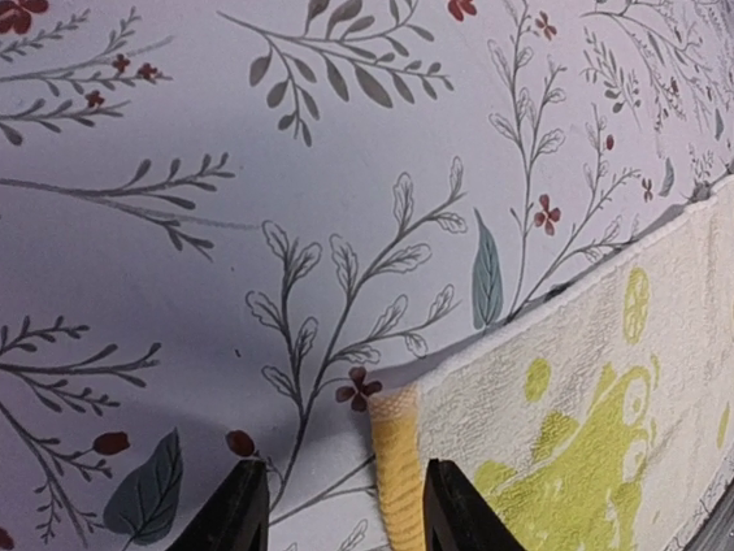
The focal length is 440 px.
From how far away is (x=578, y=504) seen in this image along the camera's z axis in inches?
6.40

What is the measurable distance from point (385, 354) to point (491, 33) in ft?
0.359

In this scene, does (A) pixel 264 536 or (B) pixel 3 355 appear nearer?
(B) pixel 3 355

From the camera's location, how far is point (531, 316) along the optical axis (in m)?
0.140

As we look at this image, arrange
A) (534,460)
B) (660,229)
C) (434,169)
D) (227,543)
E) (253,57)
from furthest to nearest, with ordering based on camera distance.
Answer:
1. (660,229)
2. (534,460)
3. (434,169)
4. (253,57)
5. (227,543)

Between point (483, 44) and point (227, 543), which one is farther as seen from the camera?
point (483, 44)

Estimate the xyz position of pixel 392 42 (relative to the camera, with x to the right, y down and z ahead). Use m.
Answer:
(0.008, -0.065, 0.112)

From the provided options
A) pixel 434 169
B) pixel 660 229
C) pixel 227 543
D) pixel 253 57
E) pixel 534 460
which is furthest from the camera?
pixel 660 229

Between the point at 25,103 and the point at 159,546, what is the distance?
0.110 m

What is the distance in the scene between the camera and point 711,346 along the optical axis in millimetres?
234

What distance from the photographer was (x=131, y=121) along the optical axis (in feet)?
0.272

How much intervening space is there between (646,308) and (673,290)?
0.110ft

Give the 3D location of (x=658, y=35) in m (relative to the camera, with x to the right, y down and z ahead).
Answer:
(0.174, -0.138, 0.196)

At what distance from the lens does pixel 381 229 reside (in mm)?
113

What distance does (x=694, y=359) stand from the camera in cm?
21.8

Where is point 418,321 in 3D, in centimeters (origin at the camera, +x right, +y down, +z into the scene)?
(1.4, 1.3, 12.0)

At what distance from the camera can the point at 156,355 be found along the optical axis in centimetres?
8.9

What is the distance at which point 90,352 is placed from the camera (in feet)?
0.268

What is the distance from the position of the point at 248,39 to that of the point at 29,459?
0.112 meters

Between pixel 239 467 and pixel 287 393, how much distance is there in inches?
0.89

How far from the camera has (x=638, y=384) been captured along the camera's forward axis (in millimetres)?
181

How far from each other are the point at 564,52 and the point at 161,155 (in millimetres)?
152

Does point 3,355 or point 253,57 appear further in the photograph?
point 253,57
